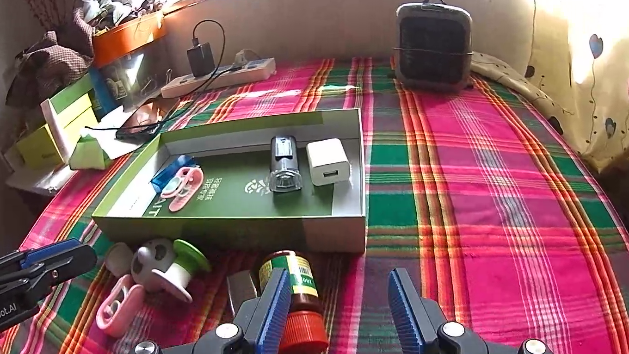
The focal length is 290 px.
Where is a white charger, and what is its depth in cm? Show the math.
Location: (328, 169)
Edge pixels: (309, 165), (347, 158)
Size in the image = √((347 − 309)² + (165 − 158)²) = 39 px
Actual size ≈ 3.2 cm
Distance from the camera = focal length × actual size ÷ size in the image = 290 × 3.2 ÷ 39 = 23.8 cm
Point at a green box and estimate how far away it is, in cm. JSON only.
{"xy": [227, 229], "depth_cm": 17.8}
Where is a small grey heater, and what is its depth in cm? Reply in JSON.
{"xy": [433, 49], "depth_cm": 34.3}
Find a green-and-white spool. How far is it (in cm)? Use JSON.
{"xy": [179, 269], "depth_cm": 16.1}
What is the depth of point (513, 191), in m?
0.218
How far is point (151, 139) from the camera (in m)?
0.361
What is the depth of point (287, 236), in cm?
17.9
